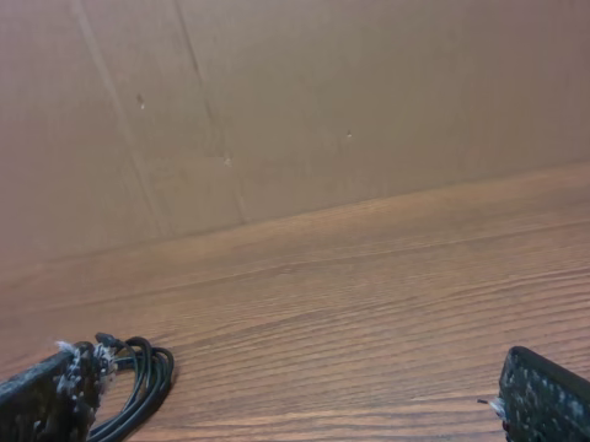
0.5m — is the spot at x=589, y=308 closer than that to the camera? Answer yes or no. yes
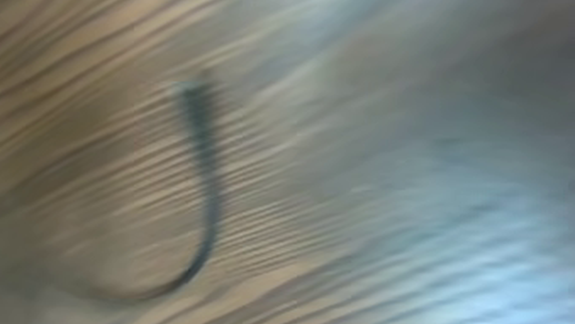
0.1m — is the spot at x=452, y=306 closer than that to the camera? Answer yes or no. no
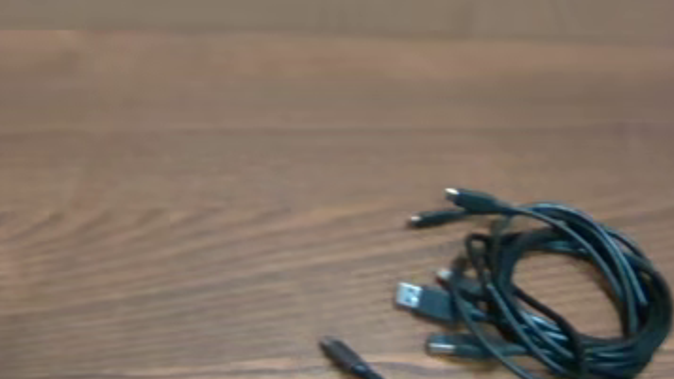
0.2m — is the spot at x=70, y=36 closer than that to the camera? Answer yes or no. no
